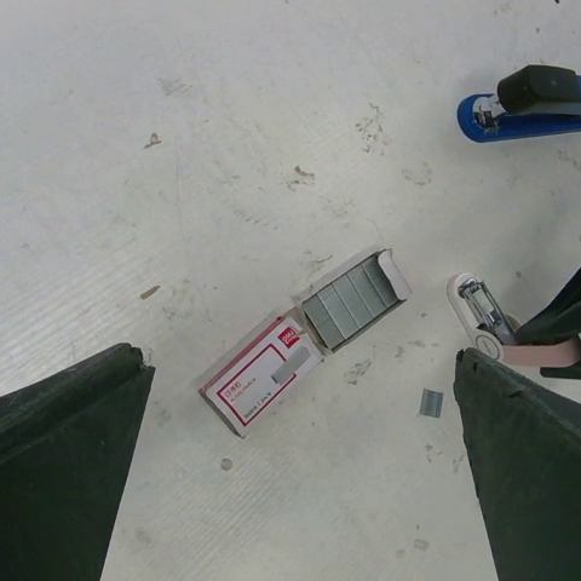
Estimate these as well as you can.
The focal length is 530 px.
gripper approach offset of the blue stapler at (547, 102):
0.253 m.
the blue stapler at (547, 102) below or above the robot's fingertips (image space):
Above.
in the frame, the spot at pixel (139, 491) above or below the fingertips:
Below.
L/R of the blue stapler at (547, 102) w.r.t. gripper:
Right.
